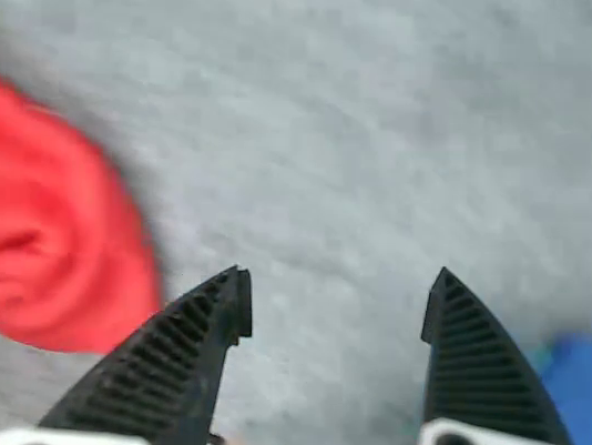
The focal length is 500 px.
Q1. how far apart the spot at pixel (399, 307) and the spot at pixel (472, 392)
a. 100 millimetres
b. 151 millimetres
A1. b

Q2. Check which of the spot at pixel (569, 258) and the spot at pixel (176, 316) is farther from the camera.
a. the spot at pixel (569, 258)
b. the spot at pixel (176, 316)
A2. a

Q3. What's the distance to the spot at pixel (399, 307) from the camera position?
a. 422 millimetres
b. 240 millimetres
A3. b

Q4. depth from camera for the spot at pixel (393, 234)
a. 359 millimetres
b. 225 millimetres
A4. b

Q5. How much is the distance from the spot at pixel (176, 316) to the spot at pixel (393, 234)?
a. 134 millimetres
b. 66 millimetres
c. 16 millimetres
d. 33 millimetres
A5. a

